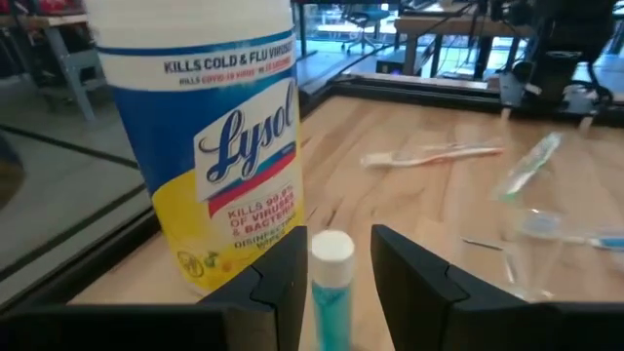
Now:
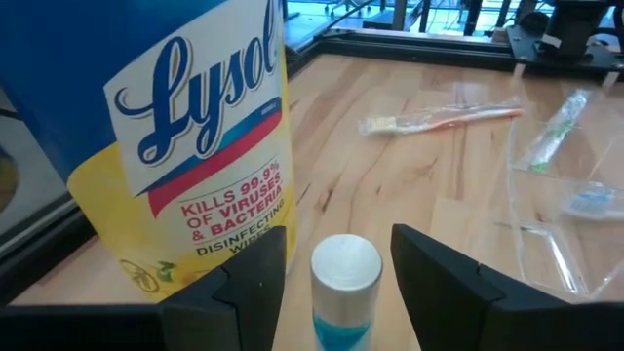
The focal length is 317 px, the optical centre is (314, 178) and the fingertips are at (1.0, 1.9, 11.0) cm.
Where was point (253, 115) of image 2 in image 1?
[277, 153]
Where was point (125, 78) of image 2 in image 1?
[206, 132]
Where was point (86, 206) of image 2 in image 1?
[161, 209]
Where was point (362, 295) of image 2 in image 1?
[340, 266]
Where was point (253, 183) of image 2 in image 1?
[275, 198]
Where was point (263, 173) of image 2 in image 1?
[282, 191]
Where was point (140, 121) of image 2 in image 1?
[211, 156]
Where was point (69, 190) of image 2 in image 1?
[152, 199]
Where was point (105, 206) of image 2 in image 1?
[177, 209]
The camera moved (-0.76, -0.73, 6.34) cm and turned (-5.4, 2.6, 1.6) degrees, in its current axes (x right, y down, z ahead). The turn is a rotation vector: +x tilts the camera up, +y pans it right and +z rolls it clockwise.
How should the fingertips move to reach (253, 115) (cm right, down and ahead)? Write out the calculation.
In image 1: (277, 153)
Lens distortion: small
Corrected for the turn = (277, 153) rotated by (5.4, -2.6, -1.6) degrees = (261, 124)
Shift in y = 124 - 115 = 9 px, too small to triangulate
Depth ≈ 12.1 cm
Right of the camera = (x - centre x) × depth / focal length = (253 - 314) × 12.1 / 317 = -2.3 cm
Down from the camera = (y - centre y) × depth / focal length = (115 - 178) × 12.1 / 317 = -2.4 cm
From the fingertips = (right, down, depth) - fingertips = (-2.3, -2.4, 12.1) - (1.0, 1.9, 11.0) = (-3.3, -4.3, 1.1) cm
Between the fingers? no
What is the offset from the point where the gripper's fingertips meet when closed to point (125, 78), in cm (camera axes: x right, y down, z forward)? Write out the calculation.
In image 1: (206, 132)
Lens distortion: small
Corrected for the turn = (206, 132) rotated by (5.4, -2.6, -1.6) degrees = (186, 103)
Shift in x = 186 - 125 = 61 px
Pixels from centre = 186 - 314 = -128 px
Depth = (focal length × move right - pixels from centre × move ahead) / shift = (317 × (-0.76) - (-128) × 6.34) / 61 = (-240.92 - (-811.52)) / 61 = 570.6 / 61 = 9.4 cm
Right of the camera = (x - centre x) × depth / focal length = (125 - 314) × 9.4 / 317 = -5.6 cm
Down from the camera = (y - centre y) × depth / focal length = (78 - 178) × 9.4 / 317 = -3.0 cm
From the fingertips = (right, down, depth) - fingertips = (-5.6, -3.0, 9.4) - (1.0, 1.9, 11.0) = (-6.6, -4.9, -1.6) cm
Between the fingers? no
